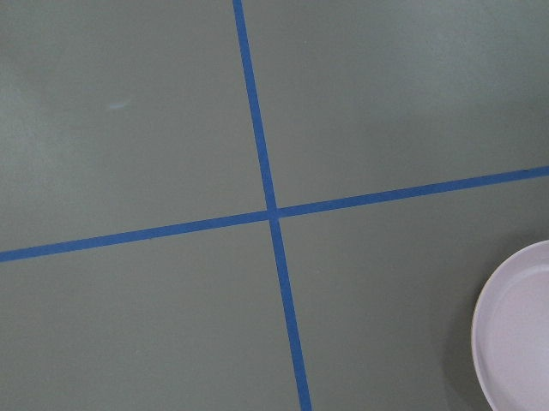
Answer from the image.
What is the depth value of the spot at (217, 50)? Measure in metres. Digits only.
0.44
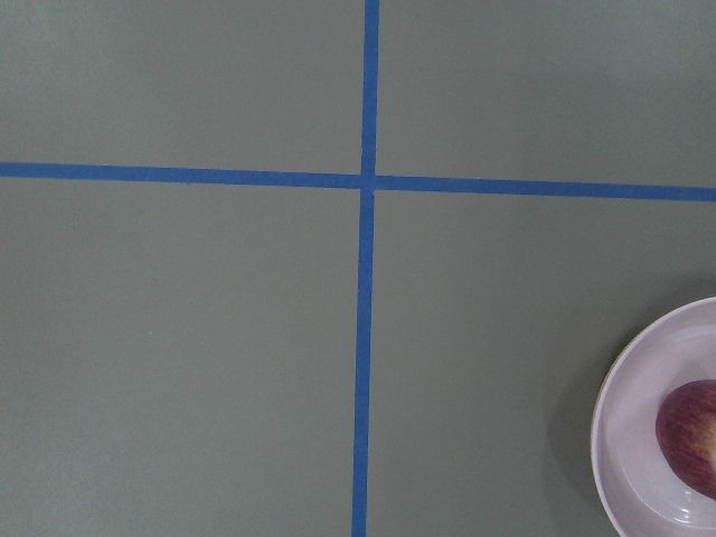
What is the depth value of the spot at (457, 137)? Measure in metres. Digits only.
0.36
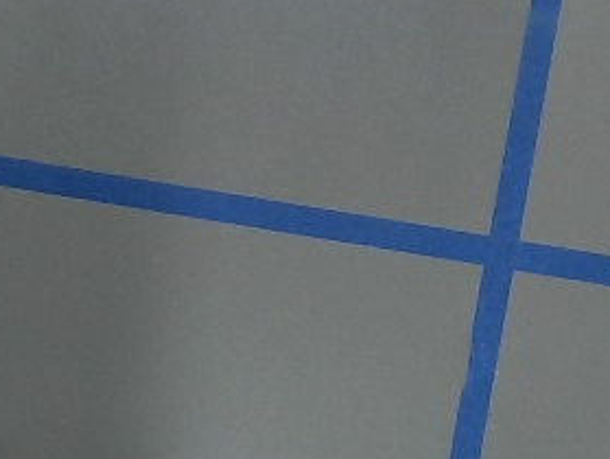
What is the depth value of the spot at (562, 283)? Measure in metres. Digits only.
0.35
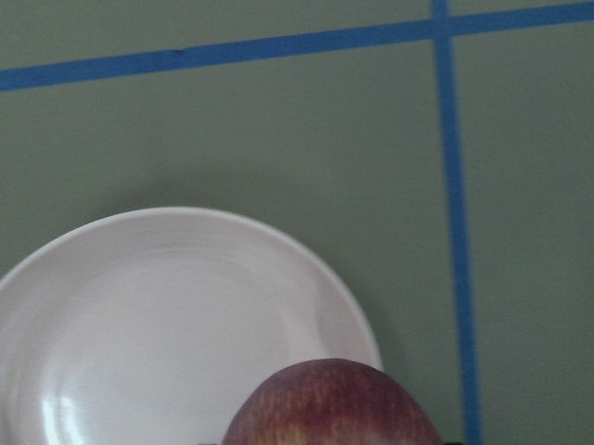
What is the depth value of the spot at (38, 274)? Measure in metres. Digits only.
0.20
